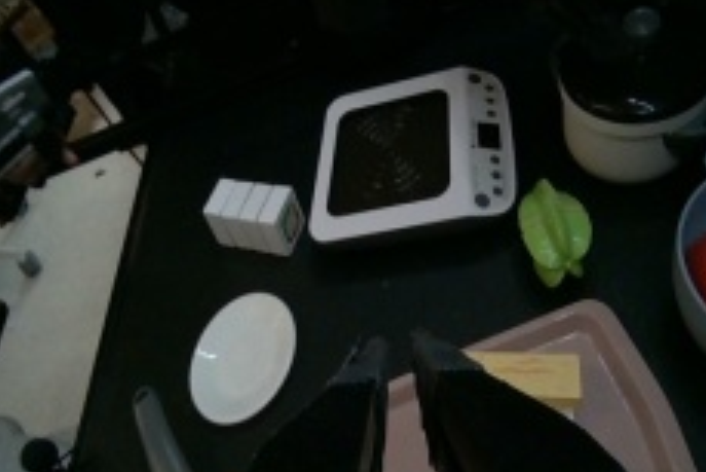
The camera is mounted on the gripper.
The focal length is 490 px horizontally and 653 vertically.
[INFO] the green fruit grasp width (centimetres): 4.9
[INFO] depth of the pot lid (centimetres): 35.7
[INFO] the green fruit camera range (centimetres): 36.0
